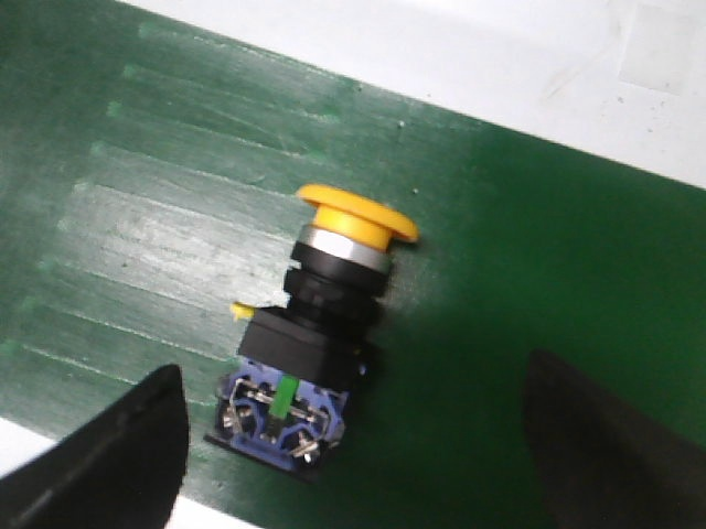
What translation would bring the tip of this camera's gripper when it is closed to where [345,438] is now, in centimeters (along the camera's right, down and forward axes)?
(-0.4, 2.8, 5.8)

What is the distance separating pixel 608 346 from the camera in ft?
0.569

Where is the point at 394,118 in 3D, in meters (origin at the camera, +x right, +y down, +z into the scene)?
(0.015, -0.046, 0.187)

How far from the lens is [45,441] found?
24.8 cm

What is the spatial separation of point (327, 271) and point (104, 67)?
0.377 ft

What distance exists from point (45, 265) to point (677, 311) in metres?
0.208

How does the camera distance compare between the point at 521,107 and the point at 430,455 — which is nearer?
the point at 430,455

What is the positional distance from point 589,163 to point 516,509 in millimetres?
113

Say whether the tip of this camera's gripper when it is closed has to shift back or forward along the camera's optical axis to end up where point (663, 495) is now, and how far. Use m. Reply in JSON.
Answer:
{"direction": "back", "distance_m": 0.049}

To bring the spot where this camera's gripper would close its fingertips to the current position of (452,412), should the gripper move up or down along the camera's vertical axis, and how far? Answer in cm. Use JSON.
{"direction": "down", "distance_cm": 1.9}

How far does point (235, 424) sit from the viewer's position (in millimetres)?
155

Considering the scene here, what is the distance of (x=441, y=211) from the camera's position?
18.2 centimetres

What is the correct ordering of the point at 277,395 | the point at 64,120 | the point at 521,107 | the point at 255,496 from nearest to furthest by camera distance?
the point at 277,395
the point at 255,496
the point at 64,120
the point at 521,107

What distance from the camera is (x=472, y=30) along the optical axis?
267mm

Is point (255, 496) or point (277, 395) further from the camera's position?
point (255, 496)

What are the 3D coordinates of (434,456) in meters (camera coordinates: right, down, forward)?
(0.027, 0.065, 0.172)

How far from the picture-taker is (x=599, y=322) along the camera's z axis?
0.175m

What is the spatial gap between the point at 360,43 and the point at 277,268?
0.138 m

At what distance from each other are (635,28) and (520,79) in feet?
0.204

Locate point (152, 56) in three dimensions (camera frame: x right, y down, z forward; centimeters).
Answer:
(-7.0, -6.9, 19.5)

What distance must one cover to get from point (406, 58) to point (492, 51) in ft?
0.138

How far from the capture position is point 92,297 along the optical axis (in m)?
0.184

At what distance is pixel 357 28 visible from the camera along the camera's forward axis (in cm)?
26.7

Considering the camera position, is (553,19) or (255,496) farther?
(553,19)

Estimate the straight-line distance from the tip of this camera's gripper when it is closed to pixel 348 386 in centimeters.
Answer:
3.8

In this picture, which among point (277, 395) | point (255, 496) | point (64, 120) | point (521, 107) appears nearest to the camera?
point (277, 395)

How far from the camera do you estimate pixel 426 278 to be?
0.588 ft
